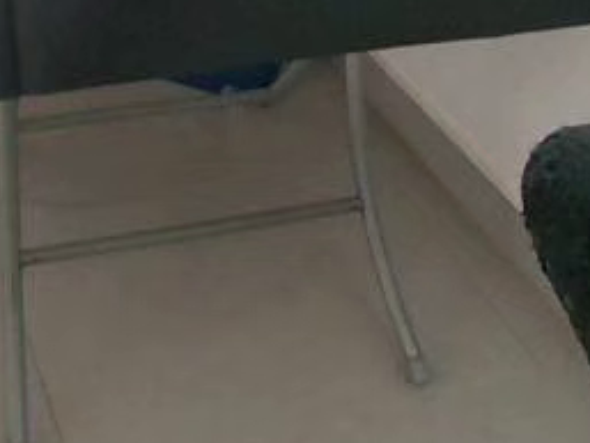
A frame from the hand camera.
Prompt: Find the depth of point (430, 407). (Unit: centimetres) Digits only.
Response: 99.5

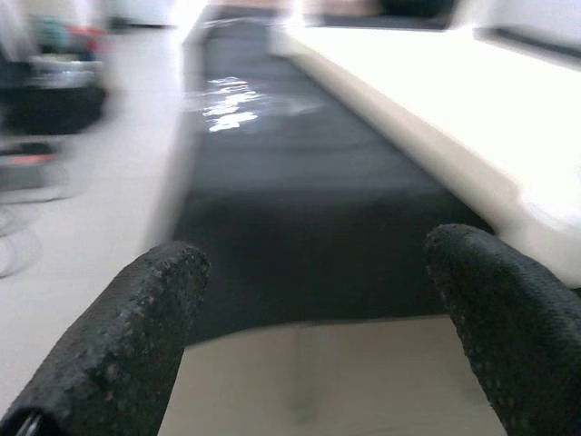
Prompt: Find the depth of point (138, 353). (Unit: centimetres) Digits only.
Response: 6.3

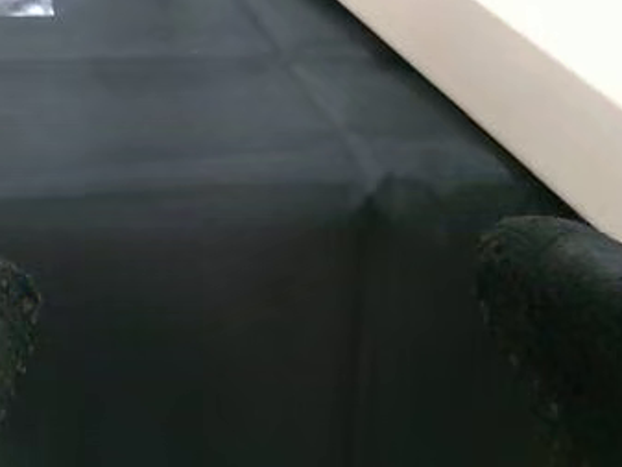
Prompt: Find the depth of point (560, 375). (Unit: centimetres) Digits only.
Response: 8.6

